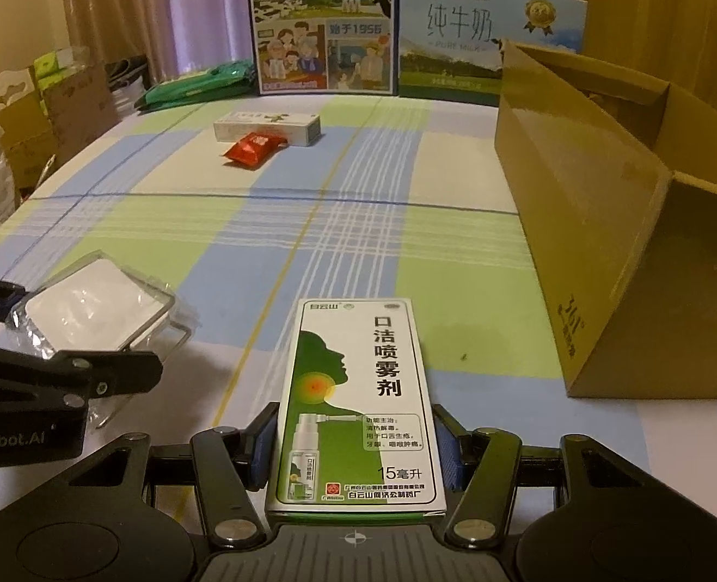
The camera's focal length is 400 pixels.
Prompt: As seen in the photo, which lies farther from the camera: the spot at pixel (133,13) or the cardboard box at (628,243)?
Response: The more distant is the spot at pixel (133,13).

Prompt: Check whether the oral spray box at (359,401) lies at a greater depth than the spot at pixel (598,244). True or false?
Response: False.

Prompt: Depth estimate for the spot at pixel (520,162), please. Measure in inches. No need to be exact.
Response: I'd estimate 12 inches.

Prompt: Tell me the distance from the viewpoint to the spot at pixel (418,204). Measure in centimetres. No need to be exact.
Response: Maybe 33 centimetres.

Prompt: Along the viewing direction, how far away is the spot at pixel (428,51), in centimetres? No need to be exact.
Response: Close to 50 centimetres.

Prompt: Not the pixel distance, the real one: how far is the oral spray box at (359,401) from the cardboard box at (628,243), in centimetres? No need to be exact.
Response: Just about 12 centimetres.

